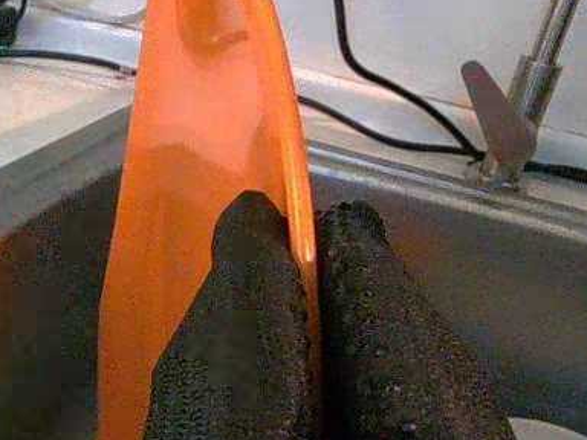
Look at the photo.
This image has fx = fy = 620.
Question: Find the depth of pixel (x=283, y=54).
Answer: About 9.6 cm.

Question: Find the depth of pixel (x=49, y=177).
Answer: About 29.3 cm.

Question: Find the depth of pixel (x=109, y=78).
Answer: About 46.5 cm.

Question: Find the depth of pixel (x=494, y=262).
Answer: About 39.6 cm.

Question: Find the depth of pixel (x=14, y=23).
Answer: About 46.7 cm.

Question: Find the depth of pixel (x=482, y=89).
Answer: About 37.5 cm.

